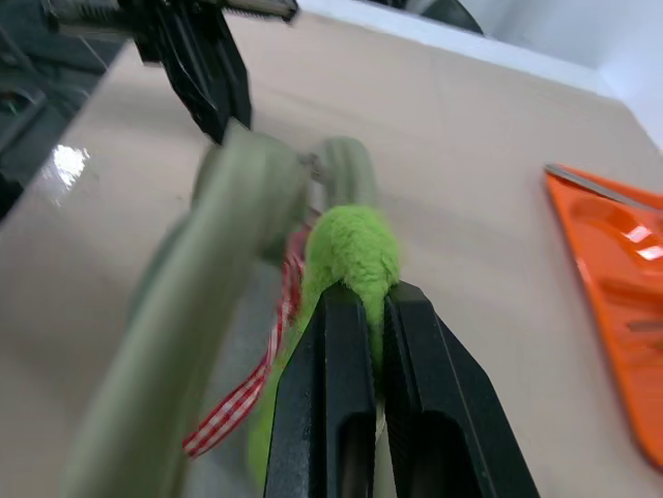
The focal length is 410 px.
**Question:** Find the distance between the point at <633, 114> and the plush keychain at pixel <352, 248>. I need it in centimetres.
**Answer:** 83.7 cm.

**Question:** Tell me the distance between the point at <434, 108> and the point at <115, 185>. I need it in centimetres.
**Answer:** 39.6 cm.

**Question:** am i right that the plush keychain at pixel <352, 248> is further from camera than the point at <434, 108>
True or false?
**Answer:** False.

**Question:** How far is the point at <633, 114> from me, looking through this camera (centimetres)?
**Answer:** 70.0 cm.

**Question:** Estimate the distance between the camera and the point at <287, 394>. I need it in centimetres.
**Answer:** 6.3 cm.

